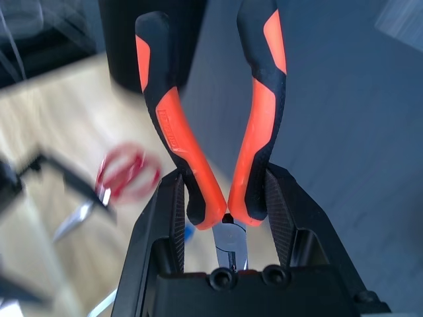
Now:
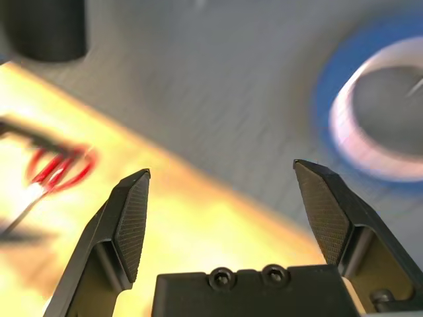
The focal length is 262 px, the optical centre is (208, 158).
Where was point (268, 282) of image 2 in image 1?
on the gripper
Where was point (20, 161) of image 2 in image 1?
[98, 163]
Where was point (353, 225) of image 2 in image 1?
on the gripper
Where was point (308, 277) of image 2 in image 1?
on the gripper
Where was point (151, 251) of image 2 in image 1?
hidden
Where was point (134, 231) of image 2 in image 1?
on the gripper
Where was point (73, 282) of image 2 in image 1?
on the gripper
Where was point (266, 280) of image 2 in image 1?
on the gripper
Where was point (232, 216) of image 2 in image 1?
hidden
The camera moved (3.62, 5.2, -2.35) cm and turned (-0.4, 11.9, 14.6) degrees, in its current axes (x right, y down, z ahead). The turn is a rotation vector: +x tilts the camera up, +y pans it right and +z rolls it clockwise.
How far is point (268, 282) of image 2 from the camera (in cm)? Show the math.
In image 1: it moves with the camera, so can't triangulate
Depth by eye ~ 6.4 cm
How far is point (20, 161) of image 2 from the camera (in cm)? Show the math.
In image 1: (98, 163)
Lens distortion: small
With the camera's turn undone = (98, 163) rotated by (0.4, -11.9, -14.6) degrees = (33, 200)
Disparity in y = 200 - 161 = 39 px
Pixels from centre = 200 - 158 = 42 px
Depth = (focal length * move down - pixels from centre * move ahead) / disparity = (262 * 5.2 - 42 * (-2.35)) / 39 = (1362.4 - (-98.7)) / 39 = 1461.1 / 39 = 37.5 cm
